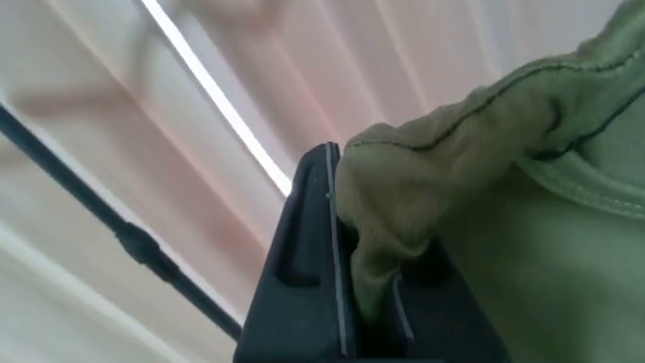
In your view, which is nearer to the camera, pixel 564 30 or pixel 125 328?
pixel 564 30

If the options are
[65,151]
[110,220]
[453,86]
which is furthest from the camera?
[453,86]

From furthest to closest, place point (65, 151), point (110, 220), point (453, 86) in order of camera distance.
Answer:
point (453, 86)
point (65, 151)
point (110, 220)

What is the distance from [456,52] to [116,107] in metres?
0.531

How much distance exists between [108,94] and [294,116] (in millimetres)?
271

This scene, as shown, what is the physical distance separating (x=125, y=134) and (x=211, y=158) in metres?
0.132

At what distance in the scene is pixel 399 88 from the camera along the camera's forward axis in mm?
675

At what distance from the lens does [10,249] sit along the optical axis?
662 mm

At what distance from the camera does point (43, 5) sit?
50.5cm

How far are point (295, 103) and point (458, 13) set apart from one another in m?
0.287

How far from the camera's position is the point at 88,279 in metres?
0.700

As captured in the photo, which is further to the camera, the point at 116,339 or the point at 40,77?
the point at 116,339

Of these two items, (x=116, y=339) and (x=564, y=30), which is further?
(x=116, y=339)

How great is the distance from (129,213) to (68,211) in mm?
99

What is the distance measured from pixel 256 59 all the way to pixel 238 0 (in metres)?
0.082

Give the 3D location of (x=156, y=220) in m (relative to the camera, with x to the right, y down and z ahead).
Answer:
(-0.272, 0.064, 0.672)

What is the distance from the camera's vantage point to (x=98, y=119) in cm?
58.3

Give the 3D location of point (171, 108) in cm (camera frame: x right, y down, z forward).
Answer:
(-22.1, -10.6, 60.2)

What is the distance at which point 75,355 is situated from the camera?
33.15 inches

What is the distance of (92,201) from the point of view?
448mm

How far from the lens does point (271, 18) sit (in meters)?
0.583

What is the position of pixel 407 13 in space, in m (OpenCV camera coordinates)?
(0.127, -0.254, 0.629)

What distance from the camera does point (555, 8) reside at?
665mm
